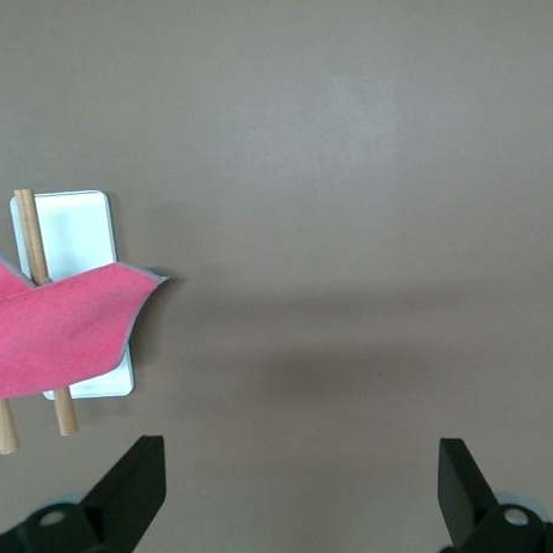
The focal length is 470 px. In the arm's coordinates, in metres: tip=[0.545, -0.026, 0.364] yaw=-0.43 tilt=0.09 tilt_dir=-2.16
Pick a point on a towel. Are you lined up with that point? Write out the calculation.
Towel: at (25, 338)
Spot straight below the gripper: (329, 267)
Offset right in the picture ≈ -0.274 m
Offset up in the picture ≈ -0.039 m
Picture right, in the arm's axes = (cos(yaw), sin(yaw)) = (cos(-0.43), sin(-0.43)) = (0.909, -0.417)
Picture up, in the arm's axes = (-sin(yaw), cos(yaw)) = (0.417, 0.909)
Move = offset right × picture right + offset up × picture up = -0.274 × (0.909, -0.417) + (-0.039) × (0.417, 0.909) = (-0.265, 0.079) m
New position = tip + move = (0.545, -0.026) + (-0.265, 0.079) = (0.280, 0.053) m
Distance to move = √((-0.265)² + 0.079²) = 0.277 m
Lined up (within 0.02 m)? 0.277 ≥ 0.02, so no
